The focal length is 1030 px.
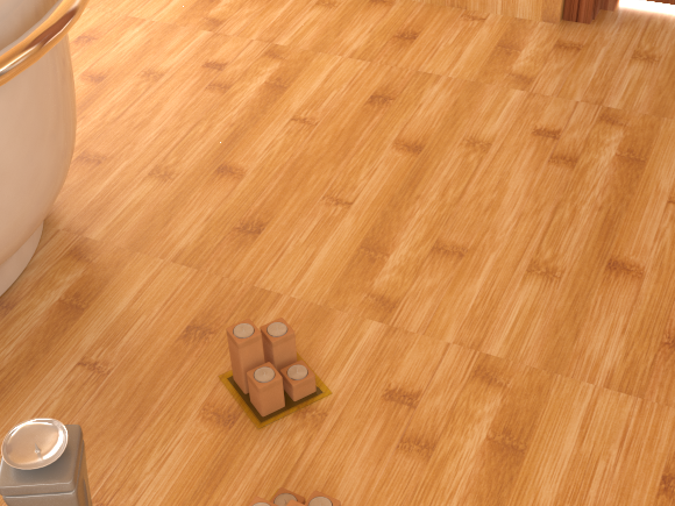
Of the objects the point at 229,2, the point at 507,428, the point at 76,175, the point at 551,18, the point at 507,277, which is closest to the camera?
the point at 507,428

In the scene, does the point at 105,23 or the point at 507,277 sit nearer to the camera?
the point at 507,277

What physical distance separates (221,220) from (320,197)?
0.69ft

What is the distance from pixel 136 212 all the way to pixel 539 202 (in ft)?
2.67

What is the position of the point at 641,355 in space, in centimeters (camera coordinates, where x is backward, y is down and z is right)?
(-175, 17, 51)

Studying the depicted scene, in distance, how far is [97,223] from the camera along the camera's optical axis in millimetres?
2084

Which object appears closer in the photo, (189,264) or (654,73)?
(189,264)

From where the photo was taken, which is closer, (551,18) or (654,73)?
(654,73)

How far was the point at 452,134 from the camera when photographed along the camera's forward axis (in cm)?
228

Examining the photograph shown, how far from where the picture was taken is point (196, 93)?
2.46m

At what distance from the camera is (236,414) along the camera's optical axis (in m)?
1.68

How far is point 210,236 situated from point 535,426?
757 millimetres

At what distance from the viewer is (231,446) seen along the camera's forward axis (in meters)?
1.63

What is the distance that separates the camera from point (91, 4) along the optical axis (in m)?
2.84

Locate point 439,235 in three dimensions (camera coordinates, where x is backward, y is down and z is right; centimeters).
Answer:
(-202, -3, 20)

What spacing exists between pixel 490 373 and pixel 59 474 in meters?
0.89

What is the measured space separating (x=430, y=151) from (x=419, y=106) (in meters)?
0.18

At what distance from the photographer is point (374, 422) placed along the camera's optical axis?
166 cm

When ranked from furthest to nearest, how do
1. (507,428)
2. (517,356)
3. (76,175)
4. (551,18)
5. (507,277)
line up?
(551,18) → (76,175) → (507,277) → (517,356) → (507,428)

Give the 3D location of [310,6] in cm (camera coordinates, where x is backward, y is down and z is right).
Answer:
(-277, -66, -7)

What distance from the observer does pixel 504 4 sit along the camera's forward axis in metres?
2.67

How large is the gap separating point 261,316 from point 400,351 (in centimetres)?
26

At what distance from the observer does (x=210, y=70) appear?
2.54m
